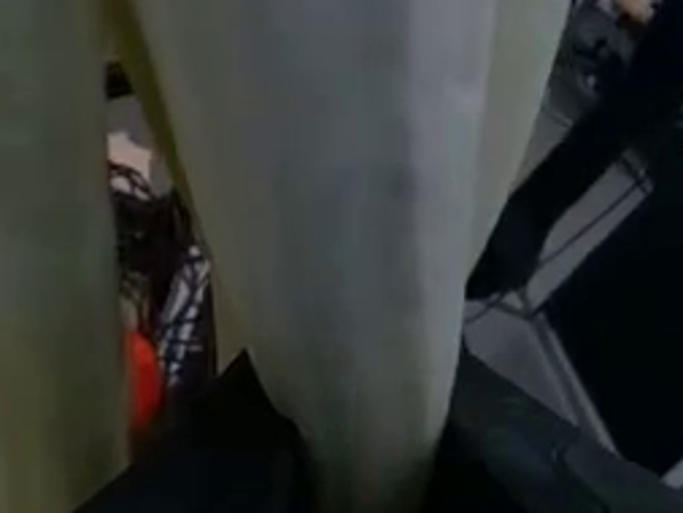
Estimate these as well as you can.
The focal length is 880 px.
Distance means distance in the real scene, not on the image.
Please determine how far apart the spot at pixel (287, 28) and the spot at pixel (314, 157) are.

~0.4 inches

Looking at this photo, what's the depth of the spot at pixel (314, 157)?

~2.8 inches

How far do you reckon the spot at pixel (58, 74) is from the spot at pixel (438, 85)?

~1.3 inches

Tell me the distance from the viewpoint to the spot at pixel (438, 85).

~2.8 inches

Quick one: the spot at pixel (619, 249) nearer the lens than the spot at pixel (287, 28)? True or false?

false

